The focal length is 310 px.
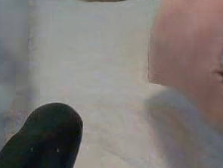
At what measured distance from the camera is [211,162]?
434 millimetres

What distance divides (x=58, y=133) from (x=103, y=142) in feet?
1.319

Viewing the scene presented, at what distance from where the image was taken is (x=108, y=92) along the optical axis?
2.031 feet

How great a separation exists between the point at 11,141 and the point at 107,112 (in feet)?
1.573

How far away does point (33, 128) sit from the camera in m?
0.086

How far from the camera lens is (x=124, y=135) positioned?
0.494 m

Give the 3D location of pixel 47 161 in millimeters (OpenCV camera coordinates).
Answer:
(-15, 19, 78)

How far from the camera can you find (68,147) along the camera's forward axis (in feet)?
0.306

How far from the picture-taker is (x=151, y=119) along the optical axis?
528mm

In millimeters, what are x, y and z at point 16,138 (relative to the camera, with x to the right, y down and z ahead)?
(-24, 14, 81)

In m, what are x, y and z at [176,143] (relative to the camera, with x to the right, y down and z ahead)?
(0.101, 0.093, 0.469)

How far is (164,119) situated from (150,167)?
0.385 feet

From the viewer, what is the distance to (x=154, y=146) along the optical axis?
18.38 inches

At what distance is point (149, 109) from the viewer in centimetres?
55.5

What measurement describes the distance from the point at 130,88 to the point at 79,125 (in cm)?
52.8

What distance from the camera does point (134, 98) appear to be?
0.594 m

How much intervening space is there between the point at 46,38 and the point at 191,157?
0.610m
